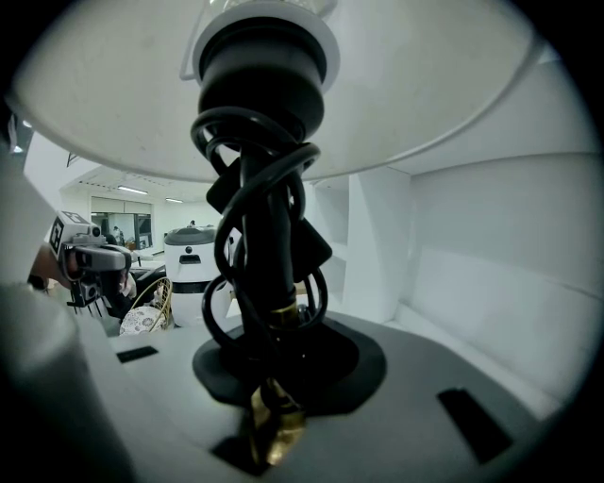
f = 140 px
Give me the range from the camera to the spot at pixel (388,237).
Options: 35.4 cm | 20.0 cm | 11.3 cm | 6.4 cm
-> 35.4 cm
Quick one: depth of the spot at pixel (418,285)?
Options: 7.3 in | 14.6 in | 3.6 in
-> 14.6 in
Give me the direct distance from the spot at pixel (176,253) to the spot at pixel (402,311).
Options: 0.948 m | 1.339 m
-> 1.339 m
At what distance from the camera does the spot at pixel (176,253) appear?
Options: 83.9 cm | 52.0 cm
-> 83.9 cm
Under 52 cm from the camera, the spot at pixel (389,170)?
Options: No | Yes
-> Yes
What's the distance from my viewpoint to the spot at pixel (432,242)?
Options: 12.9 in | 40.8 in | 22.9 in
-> 12.9 in
